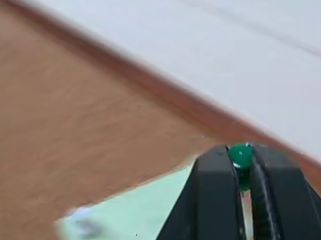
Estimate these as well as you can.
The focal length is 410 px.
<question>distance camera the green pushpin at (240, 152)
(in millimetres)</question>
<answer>95 millimetres</answer>
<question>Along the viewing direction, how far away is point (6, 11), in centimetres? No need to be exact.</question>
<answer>33 centimetres</answer>
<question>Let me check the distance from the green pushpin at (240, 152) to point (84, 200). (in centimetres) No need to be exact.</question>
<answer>12 centimetres</answer>
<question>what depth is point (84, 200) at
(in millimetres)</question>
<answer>192 millimetres</answer>
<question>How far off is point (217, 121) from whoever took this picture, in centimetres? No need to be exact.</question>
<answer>22 centimetres</answer>
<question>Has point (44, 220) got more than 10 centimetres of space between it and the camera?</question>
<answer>yes</answer>
